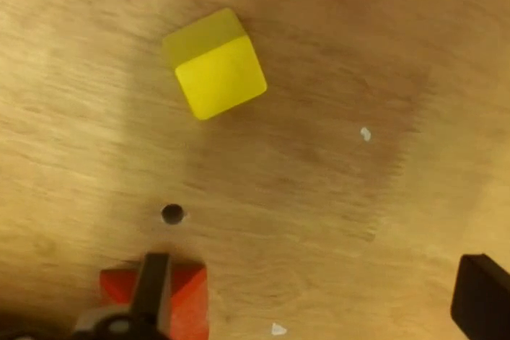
the small yellow block at (x=209, y=52) span across: 2.7 centimeters
the small yellow block at (x=209, y=52) distance to camera: 17.7 centimeters
